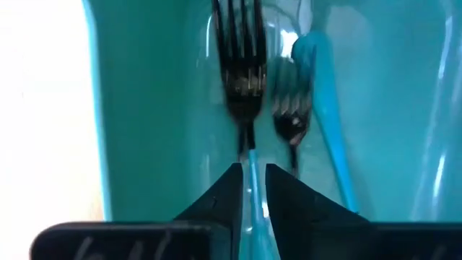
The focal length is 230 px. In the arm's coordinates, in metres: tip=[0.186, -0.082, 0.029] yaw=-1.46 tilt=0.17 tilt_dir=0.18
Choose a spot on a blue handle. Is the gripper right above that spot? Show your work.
Blue handle: pixel (252, 165)
Spot straight below the gripper: (250, 153)
Gap right in the image ≈ 0.000 m
Gap up in the image ≈ -0.007 m
Image right, in the arm's axes = (cos(yaw), sin(yaw)) = (cos(-1.46), sin(-1.46)) = (0.111, -0.994)
Image up, in the arm's axes = (-sin(yaw), cos(yaw)) = (0.994, 0.111)
Move = gap right × image right + gap up × image up = 0.000 × (0.111, -0.994) + (-0.007) × (0.994, 0.111) = (-0.007, -0.001) m
Goal = tip + move = (0.186, -0.082) + (-0.007, -0.001) = (0.179, -0.083) m
Length of the move = √((-0.007)² + (-0.001)²) = 0.007 m
Lined up (within 0.02 m)? 0.007 < 0.02, so yes
